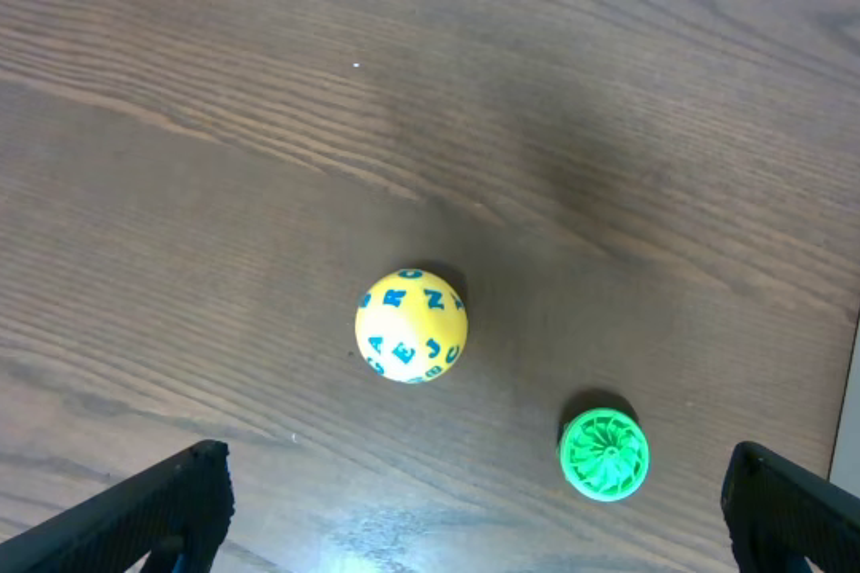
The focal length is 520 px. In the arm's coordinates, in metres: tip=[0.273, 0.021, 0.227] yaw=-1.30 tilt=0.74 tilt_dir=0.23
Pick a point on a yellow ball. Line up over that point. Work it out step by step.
Yellow ball: pixel (411, 312)
Where the gripper would land: (455, 448)
Offset right in the picture ≈ -0.025 m
Offset up in the picture ≈ 0.071 m
Picture right, in the arm's axes = (cos(yaw), sin(yaw)) = (cos(-1.30), sin(-1.30)) = (0.267, -0.964)
Picture up, in the arm's axes = (-sin(yaw), cos(yaw)) = (0.964, 0.267)
Move = offset right * picture right + offset up * picture up = -0.025 * (0.267, -0.964) + 0.071 * (0.964, 0.267) = (0.062, 0.043) m
New position = tip + move = (0.273, 0.021) + (0.062, 0.043) = (0.335, 0.064) m
Length of the move = sqrt(0.062^2 + 0.043^2) = 0.075 m
Lined up already (within 0.02 m)? 0.075 >= 0.02, so no
